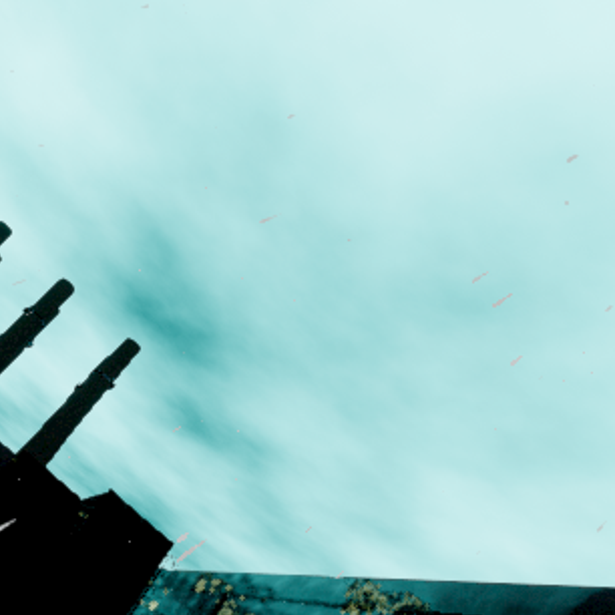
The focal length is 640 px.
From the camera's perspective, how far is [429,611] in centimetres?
1808

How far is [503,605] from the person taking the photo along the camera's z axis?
54.2 ft

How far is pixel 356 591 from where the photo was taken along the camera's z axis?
20964 millimetres

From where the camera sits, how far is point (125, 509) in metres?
18.2

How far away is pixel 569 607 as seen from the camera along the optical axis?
15228 mm

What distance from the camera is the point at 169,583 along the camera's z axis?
106 ft

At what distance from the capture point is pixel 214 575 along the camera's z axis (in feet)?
96.3

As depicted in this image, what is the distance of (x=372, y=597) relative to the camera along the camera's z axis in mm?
20170
